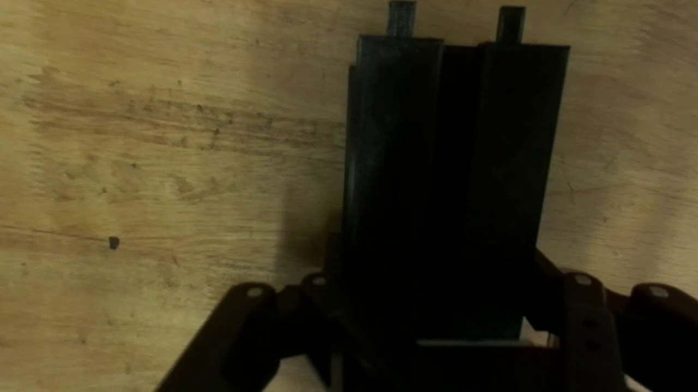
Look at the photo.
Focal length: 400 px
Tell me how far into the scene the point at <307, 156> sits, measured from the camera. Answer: About 17.7 cm
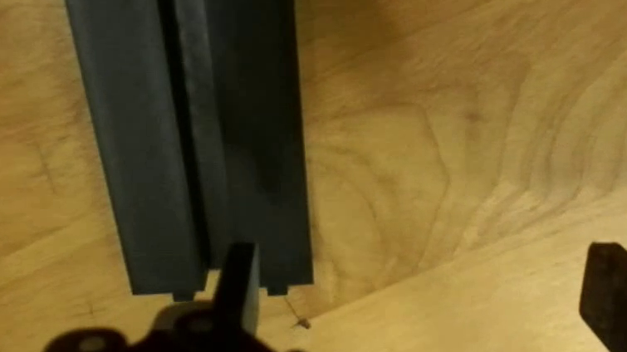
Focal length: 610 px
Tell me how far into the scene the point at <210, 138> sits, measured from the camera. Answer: About 19.1 cm
